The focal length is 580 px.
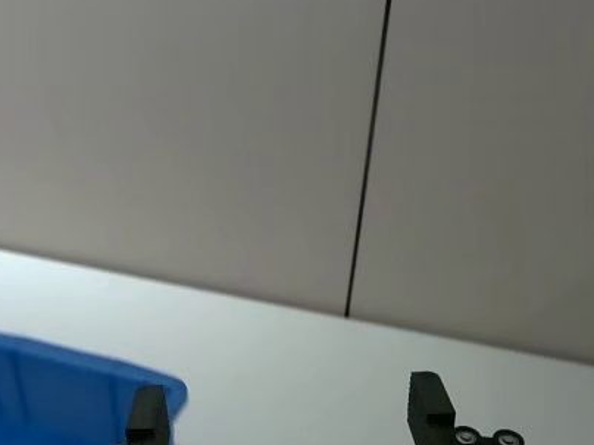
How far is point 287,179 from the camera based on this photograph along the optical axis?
52.6cm

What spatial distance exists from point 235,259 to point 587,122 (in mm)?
325

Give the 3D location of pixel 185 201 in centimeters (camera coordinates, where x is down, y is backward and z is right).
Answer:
(-2.0, -55.9, -10.8)

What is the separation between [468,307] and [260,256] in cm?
19.9

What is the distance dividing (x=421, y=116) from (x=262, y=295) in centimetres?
23.2

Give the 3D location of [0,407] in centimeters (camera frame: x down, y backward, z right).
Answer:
(13.1, -39.2, -20.9)

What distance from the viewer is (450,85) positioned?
18.22 inches

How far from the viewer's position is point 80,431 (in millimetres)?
381

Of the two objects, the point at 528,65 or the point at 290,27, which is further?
the point at 290,27

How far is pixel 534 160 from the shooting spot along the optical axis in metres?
0.469

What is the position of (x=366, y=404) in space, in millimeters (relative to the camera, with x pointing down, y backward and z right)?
(143, -451, 54)

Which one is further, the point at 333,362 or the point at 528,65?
the point at 333,362

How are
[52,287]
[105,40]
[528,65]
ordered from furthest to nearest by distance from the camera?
1. [52,287]
2. [105,40]
3. [528,65]

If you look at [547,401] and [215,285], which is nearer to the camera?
[547,401]

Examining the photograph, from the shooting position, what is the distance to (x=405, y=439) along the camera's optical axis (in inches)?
16.56

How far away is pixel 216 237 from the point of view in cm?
56.6

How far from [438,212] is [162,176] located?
258 millimetres

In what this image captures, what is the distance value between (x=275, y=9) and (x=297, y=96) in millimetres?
71

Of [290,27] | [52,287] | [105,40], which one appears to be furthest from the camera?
[52,287]

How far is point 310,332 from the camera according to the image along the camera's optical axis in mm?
526

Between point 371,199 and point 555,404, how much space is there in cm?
22.5

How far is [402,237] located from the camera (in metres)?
0.521

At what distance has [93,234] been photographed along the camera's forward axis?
1.959 feet
